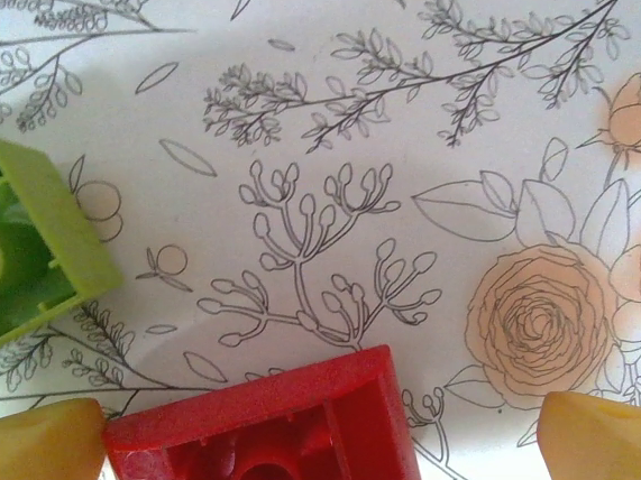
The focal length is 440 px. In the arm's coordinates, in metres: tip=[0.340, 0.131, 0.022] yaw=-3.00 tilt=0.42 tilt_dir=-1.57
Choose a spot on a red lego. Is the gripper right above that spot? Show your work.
Red lego: pixel (307, 443)
Where the gripper would land: (324, 418)
Gap right in the image ~ -0.004 m
Gap up in the image ~ -0.001 m
Image right, in the arm's axes = (cos(yaw), sin(yaw)) = (cos(-3.00), sin(-3.00)) = (-0.990, -0.141)
Image up, in the arm's axes = (-sin(yaw), cos(yaw)) = (0.141, -0.990)
Move = gap right * image right + gap up * image up = -0.004 * (-0.990, -0.141) + (-0.001) * (0.141, -0.990) = (0.004, 0.002) m
Goal = tip + move = (0.340, 0.131) + (0.004, 0.002) = (0.344, 0.133) m
Distance to move = sqrt(0.004**2 + 0.002**2) = 0.004 m
Lined up (within 0.02 m)? 0.004 < 0.02, so yes
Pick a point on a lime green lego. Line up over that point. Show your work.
Lime green lego: pixel (31, 258)
Where the gripper would land: (324, 418)
Gap right in the image ~ -0.056 m
Gap up in the image ~ 0.035 m
Image right, in the arm's axes = (cos(yaw), sin(yaw)) = (cos(-3.00), sin(-3.00)) = (-0.990, -0.141)
Image up, in the arm's axes = (-sin(yaw), cos(yaw)) = (0.141, -0.990)
Move = gap right * image right + gap up * image up = -0.056 * (-0.990, -0.141) + 0.035 * (0.141, -0.990) = (0.060, -0.027) m
Goal = tip + move = (0.340, 0.131) + (0.060, -0.027) = (0.400, 0.104) m
Distance to move = sqrt(0.060**2 + (-0.027)**2) = 0.066 m
Lined up already (within 0.02 m)? 0.066 >= 0.02, so no
